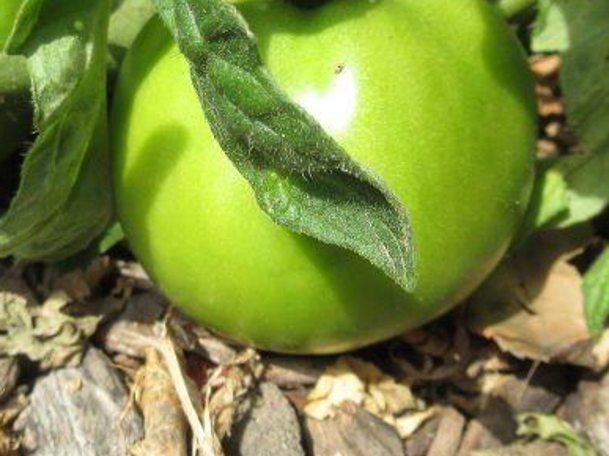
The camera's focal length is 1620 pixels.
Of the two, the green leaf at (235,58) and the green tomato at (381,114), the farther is the green tomato.
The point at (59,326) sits 28.5 centimeters from the camera.
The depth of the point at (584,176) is 27.4 centimeters.
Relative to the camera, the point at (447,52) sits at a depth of 25.0 centimeters.
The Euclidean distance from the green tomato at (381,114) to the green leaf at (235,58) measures 4.0 centimeters.
